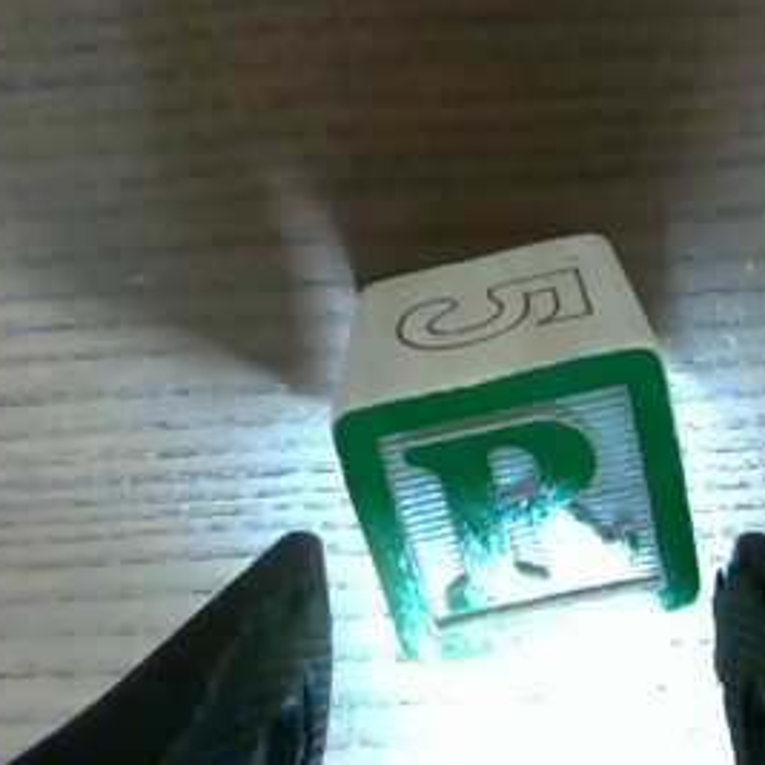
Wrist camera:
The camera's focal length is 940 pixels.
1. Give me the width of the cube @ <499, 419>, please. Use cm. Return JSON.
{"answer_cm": 3.0}
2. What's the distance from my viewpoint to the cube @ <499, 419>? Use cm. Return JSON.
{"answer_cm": 8.2}
